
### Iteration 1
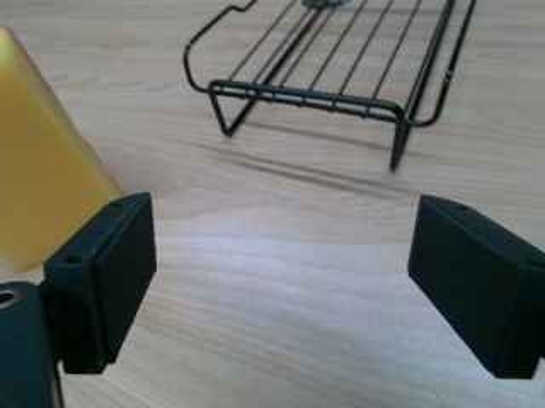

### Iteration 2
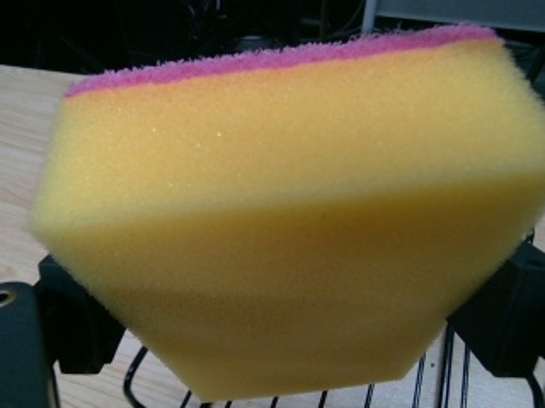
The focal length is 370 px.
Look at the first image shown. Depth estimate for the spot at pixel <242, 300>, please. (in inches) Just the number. 6.8
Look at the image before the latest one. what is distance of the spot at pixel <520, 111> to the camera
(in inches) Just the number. 8.6
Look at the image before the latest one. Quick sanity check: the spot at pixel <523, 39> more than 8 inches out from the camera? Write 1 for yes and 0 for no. 1
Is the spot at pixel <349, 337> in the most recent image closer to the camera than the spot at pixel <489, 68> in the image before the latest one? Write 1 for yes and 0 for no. 1
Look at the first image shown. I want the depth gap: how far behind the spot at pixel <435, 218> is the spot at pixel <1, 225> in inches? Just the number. 3.3
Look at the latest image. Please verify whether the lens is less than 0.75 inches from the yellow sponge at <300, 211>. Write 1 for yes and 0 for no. 0
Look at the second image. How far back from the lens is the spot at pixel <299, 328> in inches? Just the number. 2.6
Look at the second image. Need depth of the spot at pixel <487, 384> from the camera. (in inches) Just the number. 7.4
